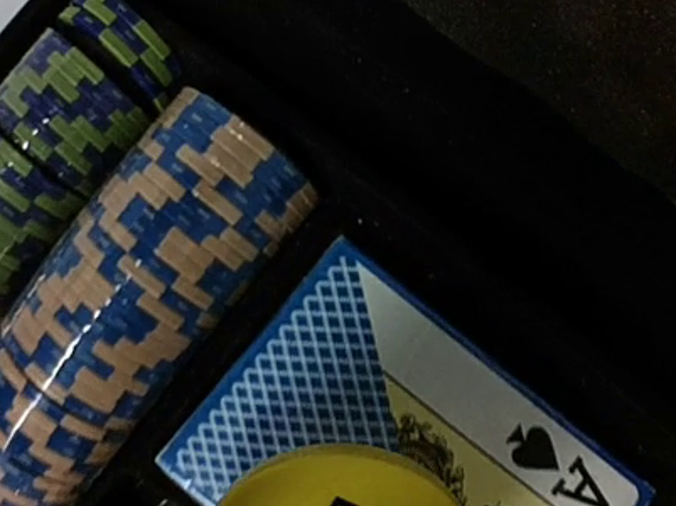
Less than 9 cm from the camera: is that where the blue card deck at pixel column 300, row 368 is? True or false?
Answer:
false
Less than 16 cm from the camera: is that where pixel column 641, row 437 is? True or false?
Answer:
true
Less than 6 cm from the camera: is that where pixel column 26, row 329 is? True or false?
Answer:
false
